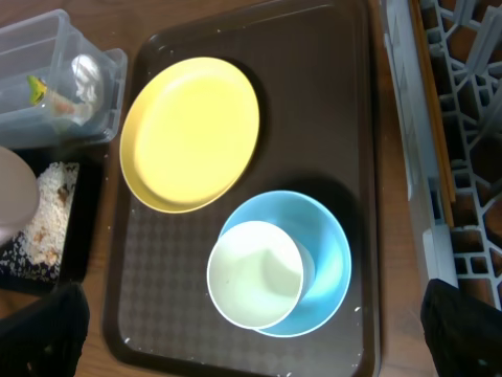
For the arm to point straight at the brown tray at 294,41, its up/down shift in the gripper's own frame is 6.2 centimetres up.
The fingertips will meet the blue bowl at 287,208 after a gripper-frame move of 3.5 centimetres right, 7.8 centimetres down and 20.7 centimetres forward.
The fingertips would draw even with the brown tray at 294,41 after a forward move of 33.6 centimetres.
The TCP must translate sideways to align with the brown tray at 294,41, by 4.9 centimetres right.
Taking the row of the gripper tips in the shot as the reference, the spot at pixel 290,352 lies below it.
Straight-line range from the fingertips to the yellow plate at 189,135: 32.9 centimetres.
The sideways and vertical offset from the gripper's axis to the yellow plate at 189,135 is 7.1 centimetres left and 4.1 centimetres down.
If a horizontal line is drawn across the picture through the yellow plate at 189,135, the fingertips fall below it.
